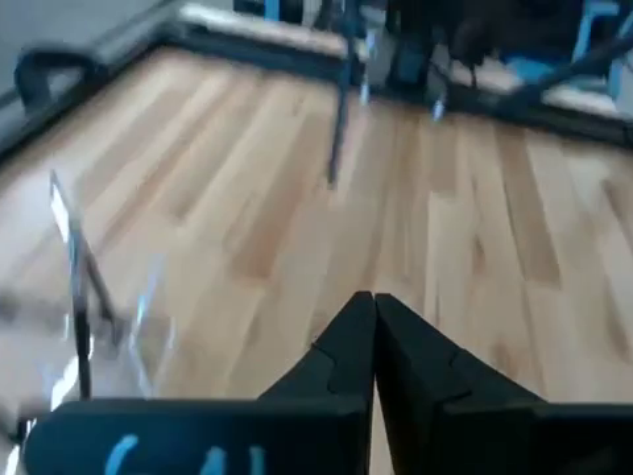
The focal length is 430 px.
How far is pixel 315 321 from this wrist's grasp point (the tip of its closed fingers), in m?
0.229

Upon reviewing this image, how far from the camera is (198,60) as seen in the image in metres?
0.641

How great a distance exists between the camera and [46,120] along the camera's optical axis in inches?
18.50

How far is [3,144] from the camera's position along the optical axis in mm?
429

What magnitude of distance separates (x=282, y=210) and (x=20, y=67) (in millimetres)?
362

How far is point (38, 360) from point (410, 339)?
0.974 ft

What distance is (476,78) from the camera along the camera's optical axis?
66.1 centimetres

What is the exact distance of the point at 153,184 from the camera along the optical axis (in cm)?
43.0

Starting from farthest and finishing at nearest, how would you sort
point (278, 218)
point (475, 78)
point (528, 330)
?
point (475, 78) > point (278, 218) > point (528, 330)

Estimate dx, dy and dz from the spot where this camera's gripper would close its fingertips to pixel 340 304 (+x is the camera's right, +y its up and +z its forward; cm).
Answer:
(0.4, -3.4, 23.9)

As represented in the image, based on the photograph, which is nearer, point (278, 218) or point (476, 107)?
point (278, 218)

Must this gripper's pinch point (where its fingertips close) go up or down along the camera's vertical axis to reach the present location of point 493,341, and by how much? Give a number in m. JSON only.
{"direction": "down", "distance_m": 0.064}

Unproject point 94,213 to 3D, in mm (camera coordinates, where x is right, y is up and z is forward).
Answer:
(-198, 22, 393)

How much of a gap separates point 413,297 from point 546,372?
117 mm

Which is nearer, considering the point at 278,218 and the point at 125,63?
the point at 278,218

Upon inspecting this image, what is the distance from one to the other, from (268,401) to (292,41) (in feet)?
2.453

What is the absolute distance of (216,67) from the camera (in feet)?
2.070

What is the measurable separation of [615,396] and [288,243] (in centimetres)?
29.0

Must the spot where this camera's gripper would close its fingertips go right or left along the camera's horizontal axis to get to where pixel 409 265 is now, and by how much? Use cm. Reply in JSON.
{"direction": "right", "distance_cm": 6.9}

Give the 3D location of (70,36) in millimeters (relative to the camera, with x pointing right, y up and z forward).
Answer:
(-1446, 1187, 2594)

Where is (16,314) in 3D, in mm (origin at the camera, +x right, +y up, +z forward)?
(-213, -55, 312)

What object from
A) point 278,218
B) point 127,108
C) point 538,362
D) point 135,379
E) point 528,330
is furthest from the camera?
point 127,108

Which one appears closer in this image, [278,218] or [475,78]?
[278,218]

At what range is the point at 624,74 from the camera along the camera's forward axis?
56.4 cm

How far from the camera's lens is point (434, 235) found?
42.0cm

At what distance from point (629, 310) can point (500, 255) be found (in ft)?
0.407

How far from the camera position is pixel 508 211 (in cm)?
46.1
